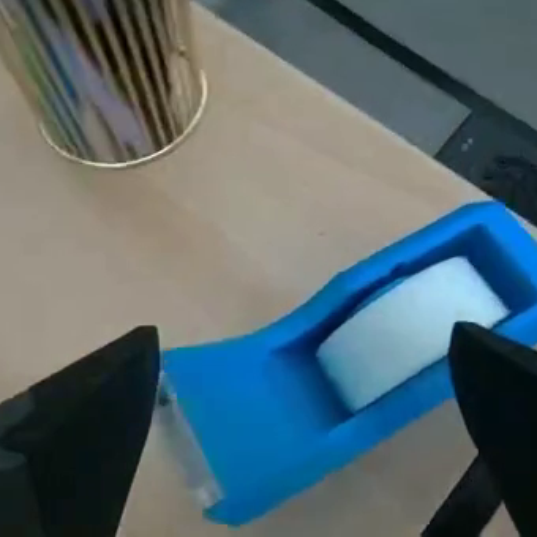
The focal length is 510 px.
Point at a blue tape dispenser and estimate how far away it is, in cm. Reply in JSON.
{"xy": [379, 356], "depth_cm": 12.7}
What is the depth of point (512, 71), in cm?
150.3
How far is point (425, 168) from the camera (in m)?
0.22
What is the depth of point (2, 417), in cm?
6.6
